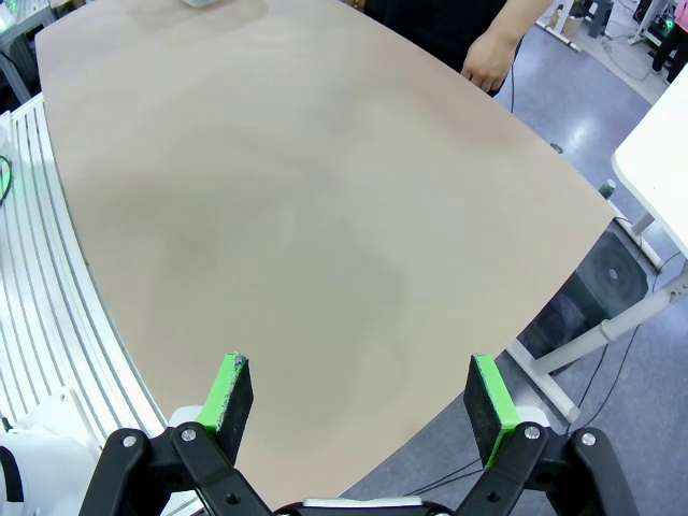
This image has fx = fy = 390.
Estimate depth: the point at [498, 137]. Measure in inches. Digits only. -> 19.6
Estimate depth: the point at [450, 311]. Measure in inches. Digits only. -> 15.0
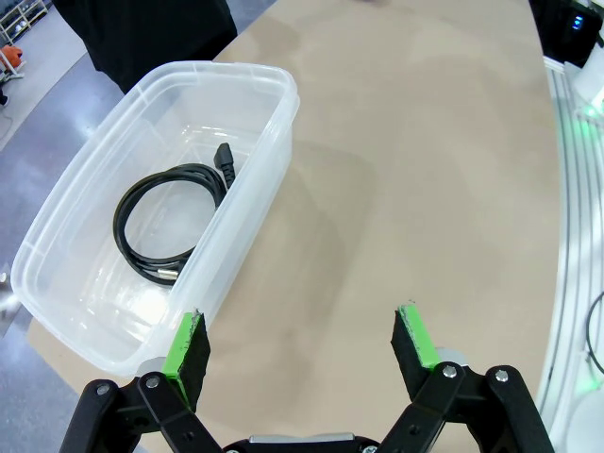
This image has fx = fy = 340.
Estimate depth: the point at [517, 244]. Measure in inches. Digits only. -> 13.3
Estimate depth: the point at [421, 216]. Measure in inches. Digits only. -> 14.5
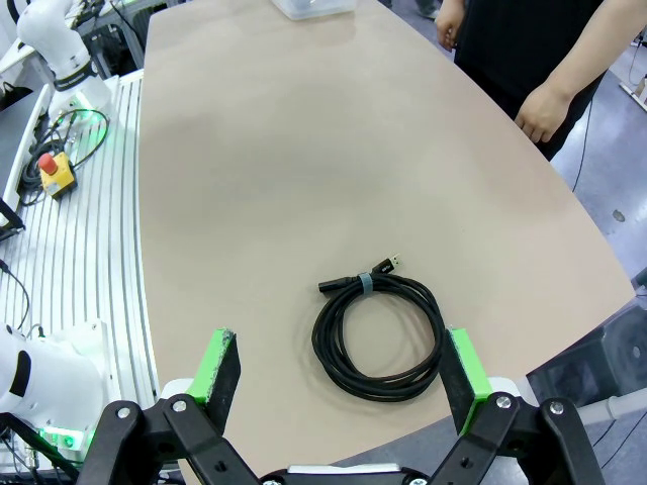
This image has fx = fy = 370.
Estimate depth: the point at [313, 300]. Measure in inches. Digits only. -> 15.5
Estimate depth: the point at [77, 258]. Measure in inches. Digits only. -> 24.2
